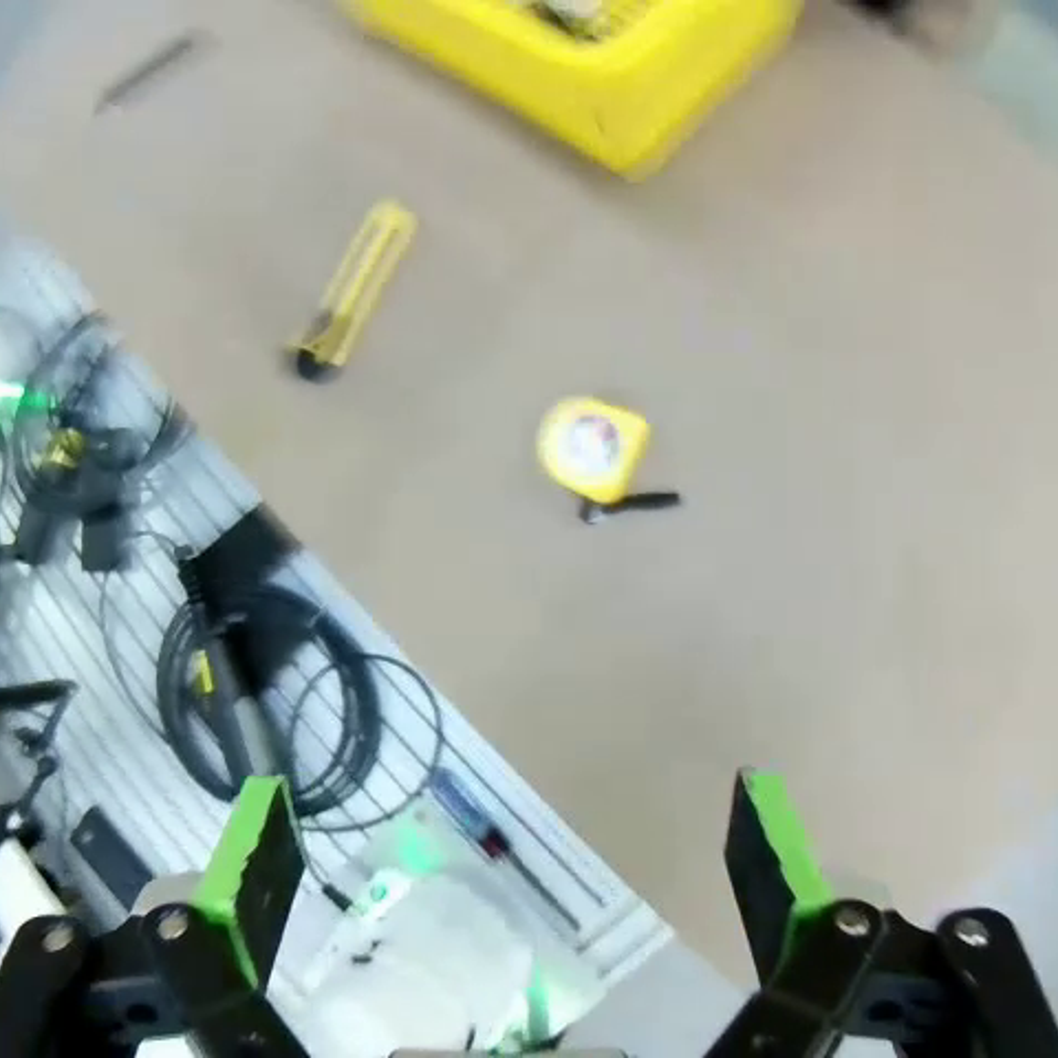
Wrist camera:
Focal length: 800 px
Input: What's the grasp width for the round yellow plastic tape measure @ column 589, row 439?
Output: About 6.6 cm.
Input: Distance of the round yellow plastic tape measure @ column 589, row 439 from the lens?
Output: About 49.6 cm.
